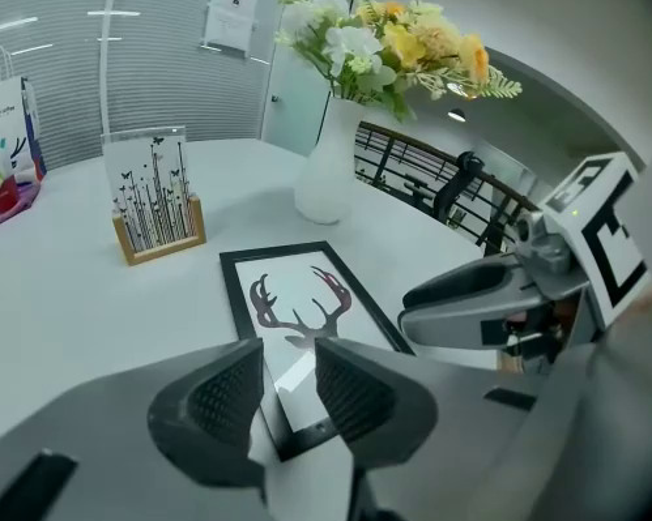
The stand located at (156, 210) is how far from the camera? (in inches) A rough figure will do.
approx. 7 in
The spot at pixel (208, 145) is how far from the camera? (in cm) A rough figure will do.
approx. 58 cm
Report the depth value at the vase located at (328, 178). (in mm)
approx. 289 mm
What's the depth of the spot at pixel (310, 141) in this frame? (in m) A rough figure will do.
approx. 2.12 m
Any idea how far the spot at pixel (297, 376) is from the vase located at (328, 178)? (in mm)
approx. 264 mm
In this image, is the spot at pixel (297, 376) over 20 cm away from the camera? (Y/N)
N
